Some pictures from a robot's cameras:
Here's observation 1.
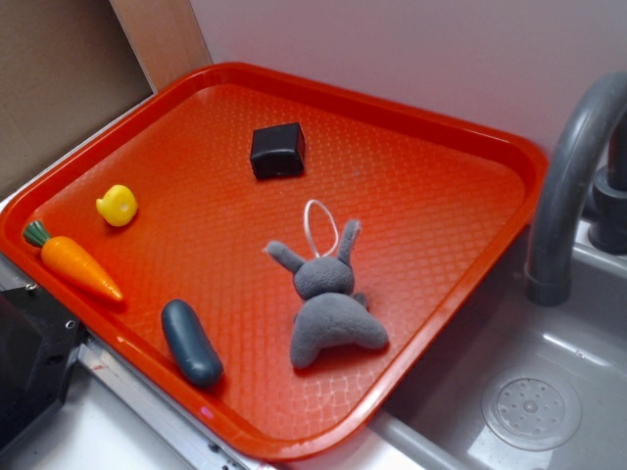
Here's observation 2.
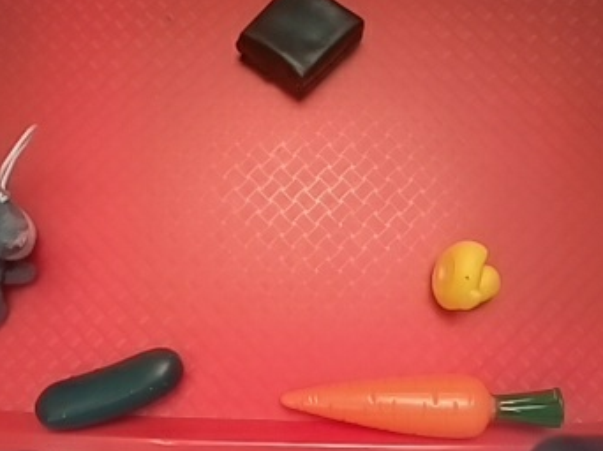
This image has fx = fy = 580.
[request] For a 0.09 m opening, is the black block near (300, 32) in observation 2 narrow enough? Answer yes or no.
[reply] Yes
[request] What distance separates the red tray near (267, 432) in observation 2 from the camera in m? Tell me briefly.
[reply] Somewhere near 0.28 m.
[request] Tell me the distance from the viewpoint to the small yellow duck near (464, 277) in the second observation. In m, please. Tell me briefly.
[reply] The depth is 0.28 m.
